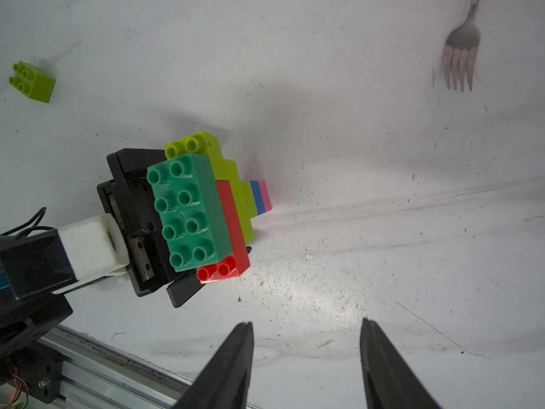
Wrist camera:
* **end effector advance needed to reach the loose lime brick at pixel 35,81:** 0.250 m
* **L/R of the loose lime brick at pixel 35,81 w.r.t. gripper:** left
* **the fork at pixel 461,57 lateral side vs the fingertips:** right
